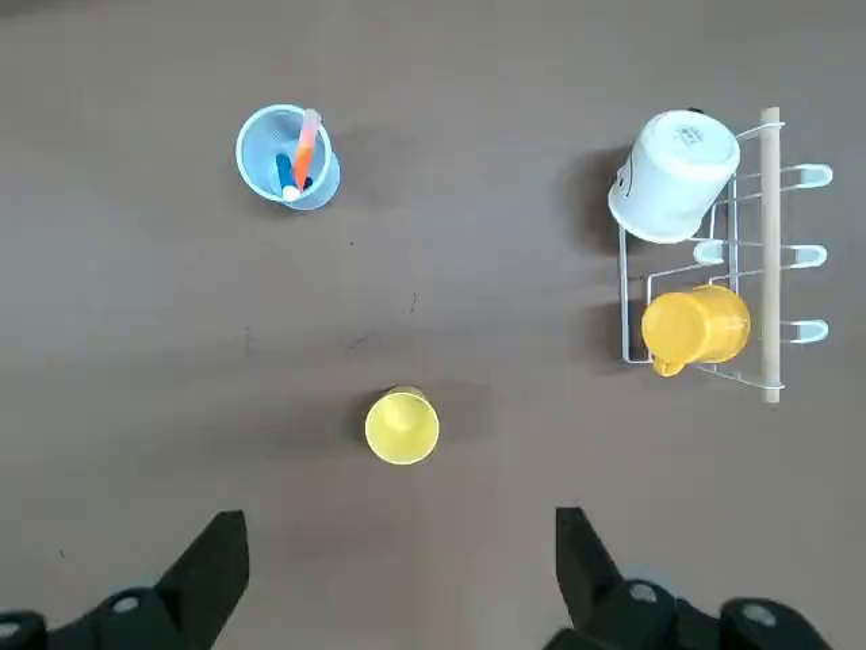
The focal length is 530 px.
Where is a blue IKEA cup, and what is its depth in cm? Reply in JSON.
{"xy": [268, 134], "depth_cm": 52.4}
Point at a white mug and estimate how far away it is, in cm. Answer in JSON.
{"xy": [684, 156], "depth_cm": 44.5}
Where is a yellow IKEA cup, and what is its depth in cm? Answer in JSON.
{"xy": [701, 325], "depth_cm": 45.6}
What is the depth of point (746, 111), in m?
0.591
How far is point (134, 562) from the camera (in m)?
0.639
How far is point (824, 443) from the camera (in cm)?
63.4
